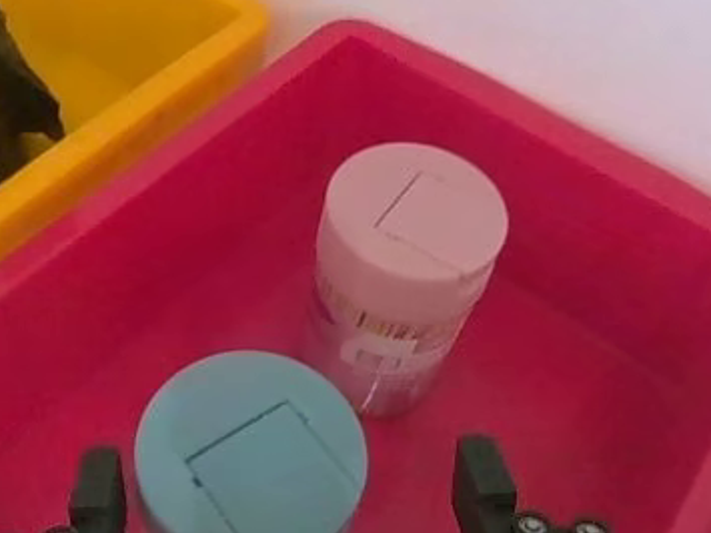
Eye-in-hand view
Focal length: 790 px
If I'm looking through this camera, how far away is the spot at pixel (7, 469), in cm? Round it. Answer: It's about 23 cm away.
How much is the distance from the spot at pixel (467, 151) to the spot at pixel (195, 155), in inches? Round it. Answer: Best guess: 4 in.
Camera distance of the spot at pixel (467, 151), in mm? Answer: Close to 281 mm.
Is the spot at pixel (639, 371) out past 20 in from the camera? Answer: No.
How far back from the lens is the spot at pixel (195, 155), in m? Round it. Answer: I'd say 0.23 m.
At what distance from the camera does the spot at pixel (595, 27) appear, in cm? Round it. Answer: Approximately 26 cm.
